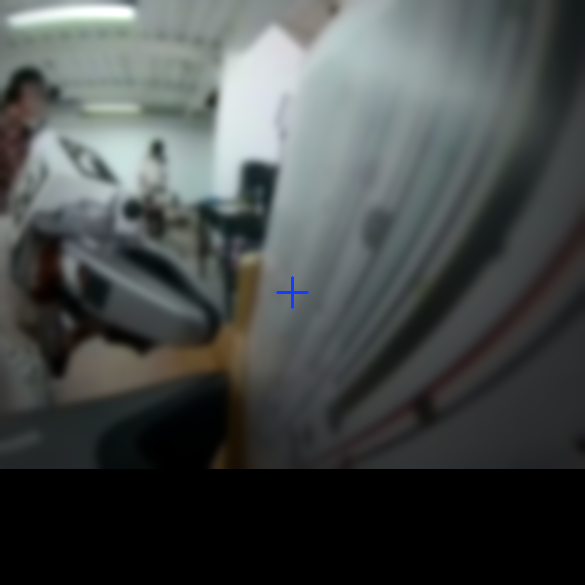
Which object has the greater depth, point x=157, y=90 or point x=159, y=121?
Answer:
Point x=159, y=121.
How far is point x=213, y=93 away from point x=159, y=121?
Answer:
4.7 feet.
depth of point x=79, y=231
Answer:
0.4 feet.
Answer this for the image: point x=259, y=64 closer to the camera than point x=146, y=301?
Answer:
No.
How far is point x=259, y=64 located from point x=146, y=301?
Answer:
11.2 feet.
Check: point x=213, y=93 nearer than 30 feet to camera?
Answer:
Yes.
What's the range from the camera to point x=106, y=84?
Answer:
9.4 feet.
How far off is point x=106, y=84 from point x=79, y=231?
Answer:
16.1 feet.
